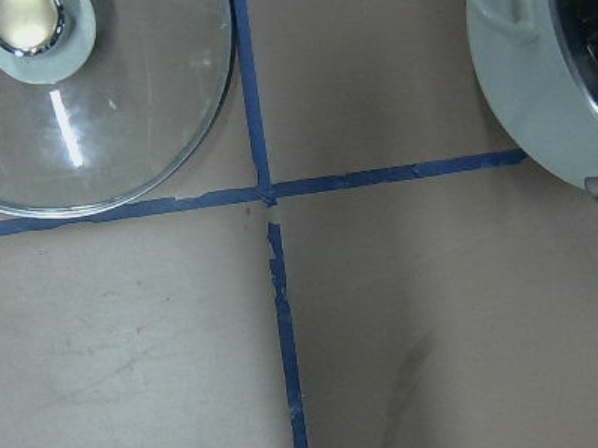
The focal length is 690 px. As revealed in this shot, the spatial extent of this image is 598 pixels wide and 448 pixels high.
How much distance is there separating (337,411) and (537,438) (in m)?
0.146

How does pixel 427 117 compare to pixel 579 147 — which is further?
pixel 427 117

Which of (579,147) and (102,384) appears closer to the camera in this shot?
(579,147)

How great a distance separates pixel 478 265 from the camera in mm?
491

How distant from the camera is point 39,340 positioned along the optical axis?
0.469m

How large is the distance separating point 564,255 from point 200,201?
25.6cm

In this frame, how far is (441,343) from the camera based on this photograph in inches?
19.40

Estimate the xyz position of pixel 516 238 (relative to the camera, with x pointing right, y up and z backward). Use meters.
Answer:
(0.151, -0.011, -0.491)

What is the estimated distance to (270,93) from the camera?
0.469 m

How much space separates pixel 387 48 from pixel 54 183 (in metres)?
0.241

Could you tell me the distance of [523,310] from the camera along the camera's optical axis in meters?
0.496

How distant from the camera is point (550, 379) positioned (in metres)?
0.501

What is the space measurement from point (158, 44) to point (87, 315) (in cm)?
19.0

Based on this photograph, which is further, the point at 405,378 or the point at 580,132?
the point at 405,378

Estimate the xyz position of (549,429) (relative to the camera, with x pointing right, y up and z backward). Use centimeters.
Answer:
(18.0, -14.8, -50.4)

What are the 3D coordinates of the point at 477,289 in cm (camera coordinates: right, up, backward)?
(12.5, -4.6, -49.2)

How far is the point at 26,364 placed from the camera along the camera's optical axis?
1.540ft

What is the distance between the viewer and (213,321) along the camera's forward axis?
47.8 centimetres

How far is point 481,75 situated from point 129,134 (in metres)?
0.230

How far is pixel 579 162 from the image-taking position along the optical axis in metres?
0.405

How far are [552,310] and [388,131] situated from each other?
0.172 m
